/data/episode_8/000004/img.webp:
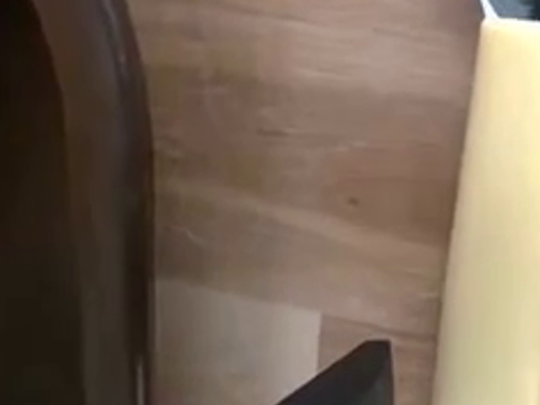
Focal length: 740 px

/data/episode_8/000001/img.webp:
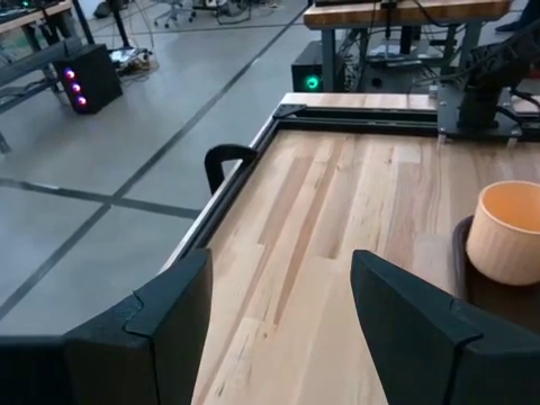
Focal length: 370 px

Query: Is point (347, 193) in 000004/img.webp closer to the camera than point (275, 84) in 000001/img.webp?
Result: yes
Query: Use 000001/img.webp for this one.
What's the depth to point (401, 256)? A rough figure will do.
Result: approx. 47 centimeters
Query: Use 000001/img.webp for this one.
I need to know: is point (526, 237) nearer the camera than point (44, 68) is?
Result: yes
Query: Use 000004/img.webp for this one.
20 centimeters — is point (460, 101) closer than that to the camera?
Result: yes
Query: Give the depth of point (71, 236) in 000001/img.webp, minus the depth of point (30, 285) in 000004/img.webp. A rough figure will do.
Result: 185 centimeters
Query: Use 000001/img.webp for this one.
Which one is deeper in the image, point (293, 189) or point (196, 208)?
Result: point (196, 208)
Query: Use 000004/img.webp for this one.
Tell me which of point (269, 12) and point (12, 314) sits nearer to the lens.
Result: point (269, 12)
